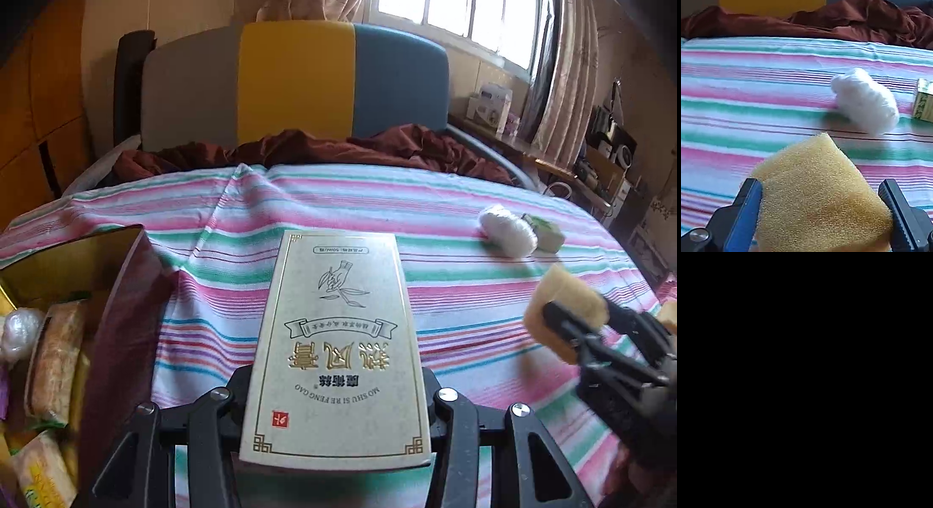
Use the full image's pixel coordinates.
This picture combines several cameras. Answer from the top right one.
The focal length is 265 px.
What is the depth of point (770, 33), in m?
0.40
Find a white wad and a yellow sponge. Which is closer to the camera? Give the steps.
White wad: at (866, 102), depth ≈ 21.4 cm
Yellow sponge: at (821, 209), depth ≈ 10.0 cm
Depths: 10.0 < 21.4
Closer: yellow sponge
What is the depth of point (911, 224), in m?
0.08
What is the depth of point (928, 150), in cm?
21.3
